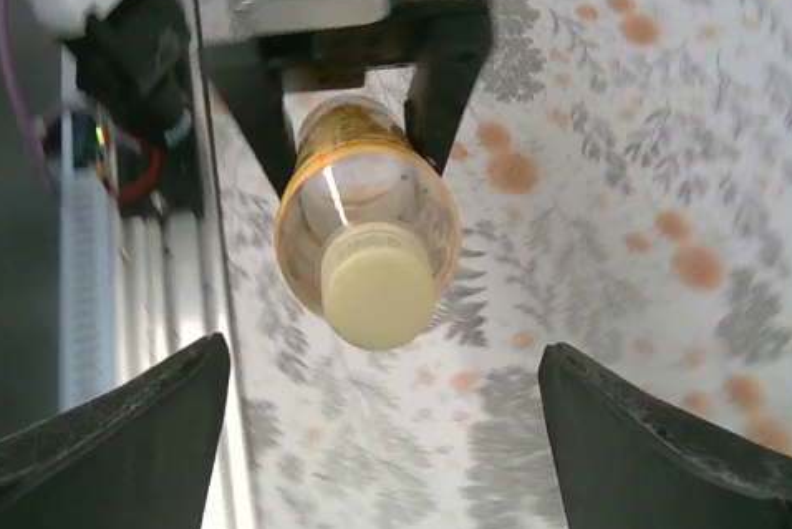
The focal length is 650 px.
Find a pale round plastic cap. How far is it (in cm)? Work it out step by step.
Position in the image: (378, 282)
Opposite edges: (378, 223), (378, 349)
Size in pixels = 349 - 223 = 126 px
Real size: about 3.4 cm
Distance from the camera = focal length * real size / size in pixels = 650 * 3.4 / 126 = 17.5 cm
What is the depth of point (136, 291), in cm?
52.4
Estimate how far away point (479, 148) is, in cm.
58.5
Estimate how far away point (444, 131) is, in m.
0.268
